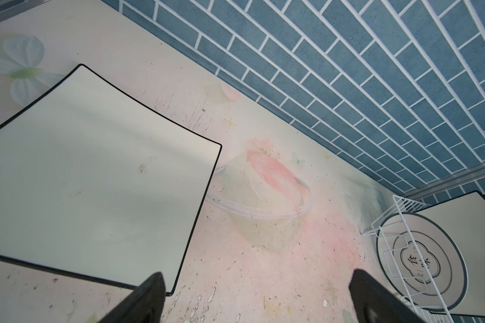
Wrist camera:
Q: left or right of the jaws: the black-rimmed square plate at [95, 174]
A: Left
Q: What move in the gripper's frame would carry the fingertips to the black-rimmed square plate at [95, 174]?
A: 19.5 cm left / 2.2 cm down / 14.7 cm forward
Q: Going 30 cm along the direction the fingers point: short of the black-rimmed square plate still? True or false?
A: False
